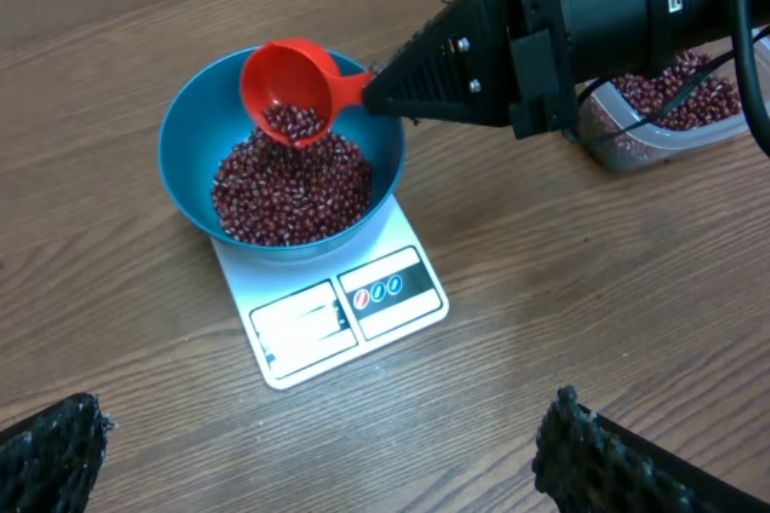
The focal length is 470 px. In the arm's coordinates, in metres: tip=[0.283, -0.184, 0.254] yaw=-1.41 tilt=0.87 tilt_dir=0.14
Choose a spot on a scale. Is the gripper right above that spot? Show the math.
Scale: at (342, 321)
Where the gripper would land: (319, 451)
Gap right in the picture: about 0.016 m
Gap up in the picture: about 0.092 m
Picture right, in the arm's axes = (cos(yaw), sin(yaw)) = (cos(-1.41), sin(-1.41)) = (0.160, -0.987)
Picture up, in the arm's axes = (-sin(yaw), cos(yaw)) = (0.987, 0.160)
Move = gap right * picture right + gap up * picture up = 0.016 * (0.160, -0.987) + 0.092 * (0.987, 0.160) = (0.093, -0.001) m
Goal = tip + move = (0.283, -0.184) + (0.093, -0.001) = (0.376, -0.185) m
Distance to move = sqrt(0.093^2 + (-0.001)^2) = 0.093 m
Lined up (within 0.02 m)? 0.093 >= 0.02, so no
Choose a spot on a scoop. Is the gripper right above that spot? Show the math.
Scoop: at (287, 93)
Where the gripper would land: (319, 451)
Gap right in the picture: about -0.024 m
Gap up in the picture: about 0.207 m
Picture right, in the arm's axes = (cos(yaw), sin(yaw)) = (cos(-1.41), sin(-1.41)) = (0.160, -0.987)
Picture up, in the arm's axes = (-sin(yaw), cos(yaw)) = (0.987, 0.160)
Move = gap right * picture right + gap up * picture up = -0.024 * (0.160, -0.987) + 0.207 * (0.987, 0.160) = (0.200, 0.057) m
Goal = tip + move = (0.283, -0.184) + (0.200, 0.057) = (0.483, -0.127) m
Distance to move = sqrt(0.200^2 + 0.057^2) = 0.208 m
Lined up (within 0.02 m)? 0.208 >= 0.02, so no
